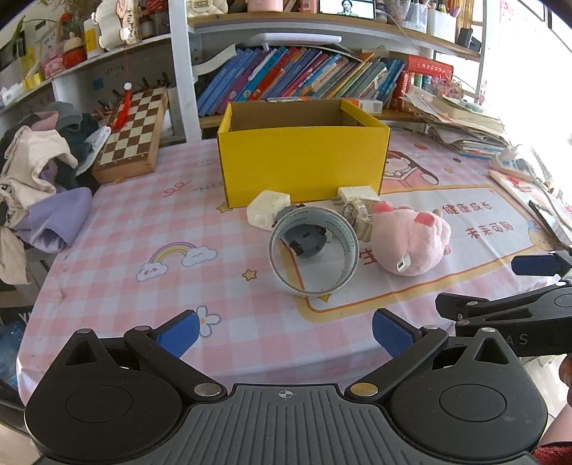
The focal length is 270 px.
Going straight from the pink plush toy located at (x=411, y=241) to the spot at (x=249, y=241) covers 191 mm.
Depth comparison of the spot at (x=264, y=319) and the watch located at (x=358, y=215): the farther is the watch located at (x=358, y=215).
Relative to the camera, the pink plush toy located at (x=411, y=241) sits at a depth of 234 mm.
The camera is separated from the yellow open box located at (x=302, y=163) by 346 mm.
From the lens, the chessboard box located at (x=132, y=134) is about 480 mm away.
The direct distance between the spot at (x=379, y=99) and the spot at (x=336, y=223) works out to 684 mm.
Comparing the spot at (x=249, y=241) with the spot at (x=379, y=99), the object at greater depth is the spot at (x=379, y=99).
